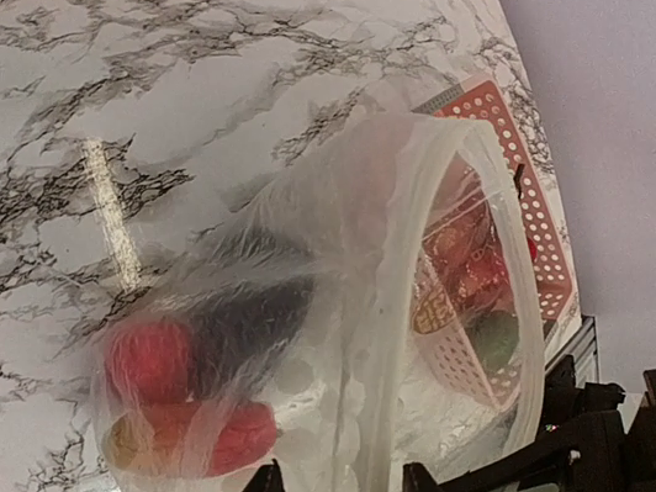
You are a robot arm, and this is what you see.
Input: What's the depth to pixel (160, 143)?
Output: Roughly 11.8 inches.
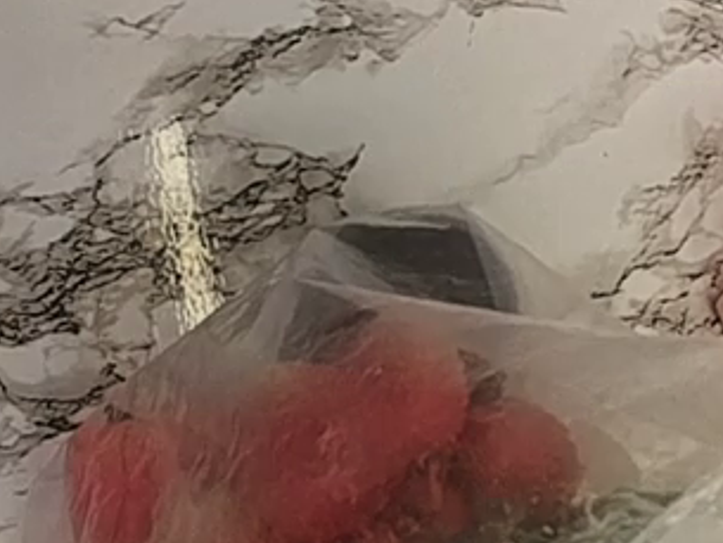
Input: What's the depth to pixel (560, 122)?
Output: Roughly 13.1 inches.
